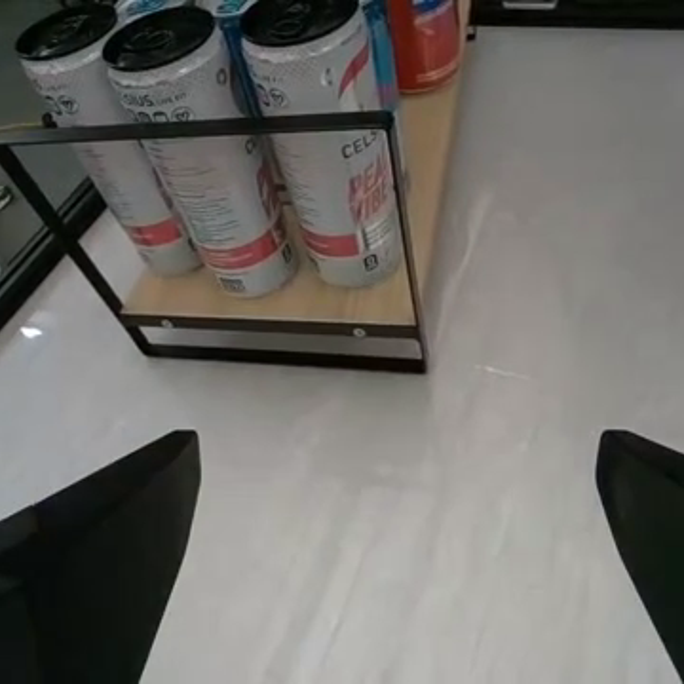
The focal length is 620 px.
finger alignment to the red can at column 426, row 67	right 2.2 in, up 3.8 in
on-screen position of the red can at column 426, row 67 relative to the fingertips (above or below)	above
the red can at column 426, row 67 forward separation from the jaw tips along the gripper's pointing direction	16.0 in
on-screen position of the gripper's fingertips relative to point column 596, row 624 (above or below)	above
